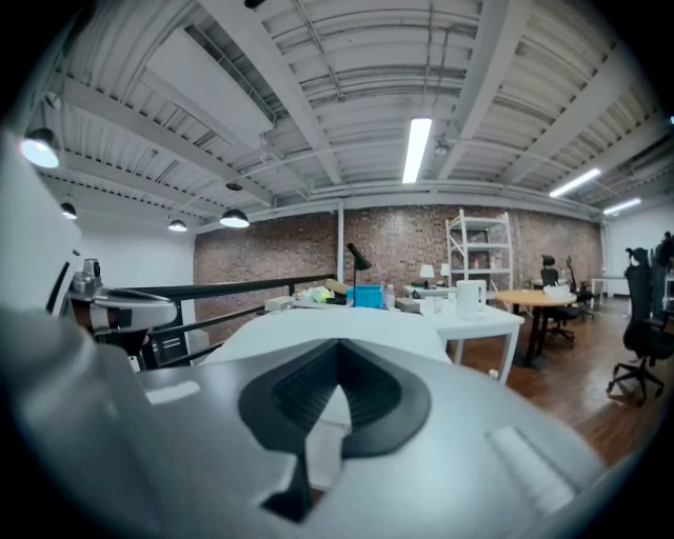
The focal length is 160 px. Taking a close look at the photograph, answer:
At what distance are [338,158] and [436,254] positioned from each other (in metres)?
2.541

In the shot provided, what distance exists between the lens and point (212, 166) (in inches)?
80.38

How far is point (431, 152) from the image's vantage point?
6.928 feet

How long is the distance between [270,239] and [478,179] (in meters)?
5.089

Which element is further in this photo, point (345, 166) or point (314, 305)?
point (345, 166)

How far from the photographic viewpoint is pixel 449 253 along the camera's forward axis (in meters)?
2.635

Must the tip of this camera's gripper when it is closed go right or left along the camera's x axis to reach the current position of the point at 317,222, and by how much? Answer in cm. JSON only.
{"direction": "left", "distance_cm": 49.3}

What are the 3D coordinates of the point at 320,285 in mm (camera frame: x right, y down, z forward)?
(-412, 527, 3418)

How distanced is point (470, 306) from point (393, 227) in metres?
2.490

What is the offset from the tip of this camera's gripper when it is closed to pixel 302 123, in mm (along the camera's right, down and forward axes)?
(-416, -1641, 1353)

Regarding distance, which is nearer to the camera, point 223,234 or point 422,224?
point 422,224

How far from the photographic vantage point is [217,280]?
4.380 m

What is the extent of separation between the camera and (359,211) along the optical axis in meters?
3.270

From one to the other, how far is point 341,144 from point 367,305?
7.779 ft

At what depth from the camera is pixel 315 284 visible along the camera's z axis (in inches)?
135.90

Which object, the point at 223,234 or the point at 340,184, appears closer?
the point at 340,184

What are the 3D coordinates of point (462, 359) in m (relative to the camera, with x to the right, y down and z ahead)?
(1.422, 1.131, 1.384)

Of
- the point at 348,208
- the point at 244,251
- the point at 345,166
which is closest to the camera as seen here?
the point at 345,166

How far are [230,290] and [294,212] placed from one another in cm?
306.2

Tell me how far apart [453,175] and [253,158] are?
3833 millimetres

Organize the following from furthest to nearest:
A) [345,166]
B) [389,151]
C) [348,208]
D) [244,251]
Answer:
[244,251] > [348,208] > [345,166] > [389,151]

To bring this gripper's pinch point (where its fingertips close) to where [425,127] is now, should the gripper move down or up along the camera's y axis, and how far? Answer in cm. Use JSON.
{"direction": "up", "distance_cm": 131.7}

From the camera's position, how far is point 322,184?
331.6 centimetres

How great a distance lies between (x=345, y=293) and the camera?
1.389m

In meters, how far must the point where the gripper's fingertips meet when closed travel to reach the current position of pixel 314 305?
0.924

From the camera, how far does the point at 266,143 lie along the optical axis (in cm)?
166.6

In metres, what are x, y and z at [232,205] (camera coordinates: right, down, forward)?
(-3.338, -1.741, 4.242)
